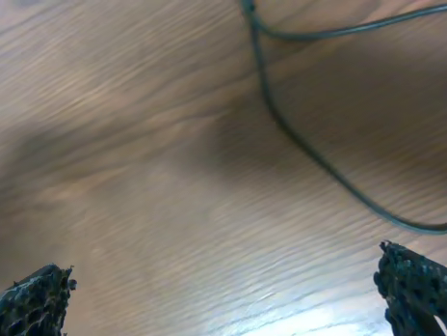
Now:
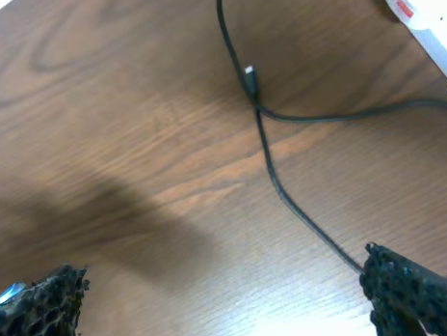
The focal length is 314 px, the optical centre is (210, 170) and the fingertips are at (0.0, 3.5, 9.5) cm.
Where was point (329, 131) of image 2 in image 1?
[336, 47]
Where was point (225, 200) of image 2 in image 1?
[213, 127]
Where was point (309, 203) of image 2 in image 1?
[309, 128]
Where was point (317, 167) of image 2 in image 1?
[319, 88]
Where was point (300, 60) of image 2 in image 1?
out of view
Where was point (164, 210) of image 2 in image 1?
[145, 139]
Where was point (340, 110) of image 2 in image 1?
[350, 23]
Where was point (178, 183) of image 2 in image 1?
[161, 111]
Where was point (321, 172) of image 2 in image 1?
[323, 93]
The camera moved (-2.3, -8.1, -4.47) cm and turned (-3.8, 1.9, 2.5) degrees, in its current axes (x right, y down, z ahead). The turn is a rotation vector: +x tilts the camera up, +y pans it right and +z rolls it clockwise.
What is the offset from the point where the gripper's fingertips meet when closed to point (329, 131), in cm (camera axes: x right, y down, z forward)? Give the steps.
In image 1: (336, 47)
Lens distortion: small
Corrected for the turn = (336, 47) rotated by (3.8, -1.9, -2.5) degrees = (322, 19)
Shift in y = 19 - 131 = -112 px
Pixels from centre = 19 - 170 = -151 px
Depth = (focal length · move down - pixels from centre · move ahead) / shift = (314 · (-8.1) - (-151) · (-4.47)) / (-112) = (-2543.4 - 674.97) / (-112) = -3218.37 / (-112) = 28.7 cm
Right of the camera = (x - centre x) · depth / focal length = (329 - 210) · 28.7 / 314 = 10.9 cm
Down from the camera = (y - centre y) · depth / focal length = (131 - 170) · 28.7 / 314 = -3.6 cm
Offset = (right, down, depth) - fingertips = (10.9, -3.6, 28.7) - (0.0, 3.5, 9.5) = (10.9, -7.1, 19.2) cm
Would the fingertips close on that exact spot? no
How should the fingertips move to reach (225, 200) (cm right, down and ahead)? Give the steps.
In image 1: (213, 127)
Lens distortion: small
Corrected for the turn = (213, 127) rotated by (3.8, -1.9, -2.5) degrees = (200, 106)
Shift in y = 106 - 200 = -94 px
Pixels from centre = 106 - 170 = -64 px
Depth = (focal length · move down - pixels from centre · move ahead) / shift = (314 · (-8.1) - (-64) · (-4.47)) / (-94) = (-2543.4 - 286.08) / (-94) = -2829.48 / (-94) = 30.1 cm
Right of the camera = (x - centre x) · depth / focal length = (225 - 210) · 30.1 / 314 = 1.4 cm
Down from the camera = (y - centre y) · depth / focal length = (200 - 170) · 30.1 / 314 = 2.9 cm
Offset = (right, down, depth) - fingertips = (1.4, 2.9, 30.1) - (0.0, 3.5, 9.5) = (1.4, -0.6, 20.6) cm
Would the fingertips close on that exact spot? no
